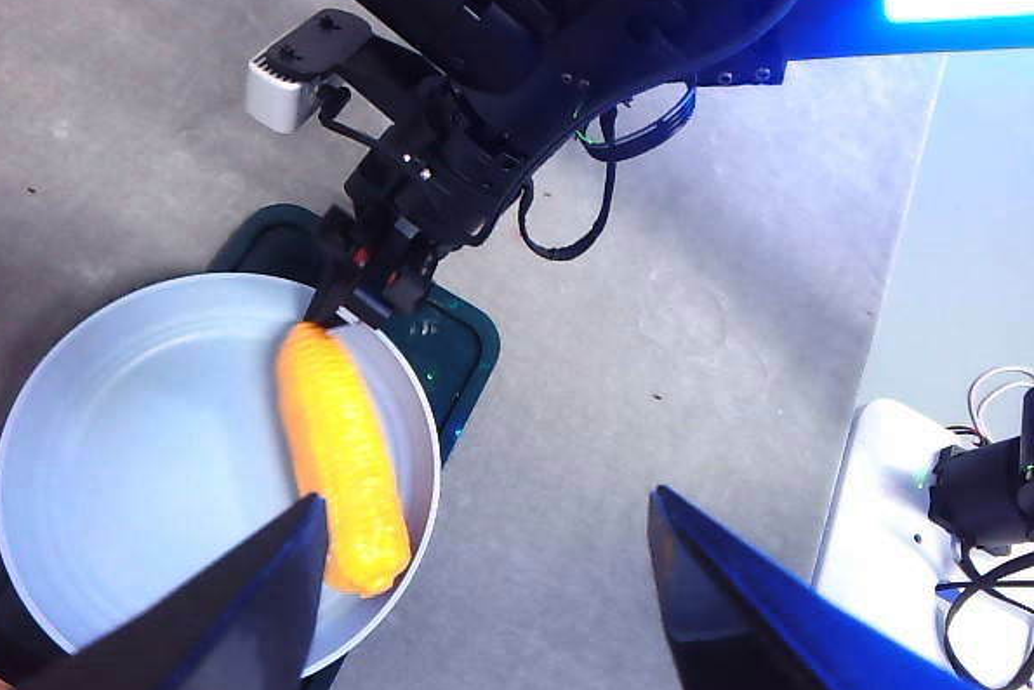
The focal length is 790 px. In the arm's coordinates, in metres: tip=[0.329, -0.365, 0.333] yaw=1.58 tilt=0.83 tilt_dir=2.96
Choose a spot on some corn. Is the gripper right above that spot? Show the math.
Corn: pixel (343, 454)
Where the gripper would land: (365, 648)
Offset right in the image: about -0.020 m
Offset up in the image: about 0.083 m
Image right, in the arm's axes = (cos(yaw), sin(yaw)) = (cos(1.58), sin(1.58)) = (-0.009, 1.000)
Image up, in the arm's axes = (-sin(yaw), cos(yaw)) = (-1.000, -0.009)
Move = offset right * image right + offset up * image up = -0.020 * (-0.009, 1.000) + 0.083 * (-1.000, -0.009) = (-0.083, -0.021) m
Target = tip + move = (0.329, -0.365) + (-0.083, -0.021) = (0.246, -0.386) m
Length of the move = sqrt((-0.083)^2 + (-0.021)^2) = 0.086 m
Lined up (within 0.02 m)? 0.086 >= 0.02, so no
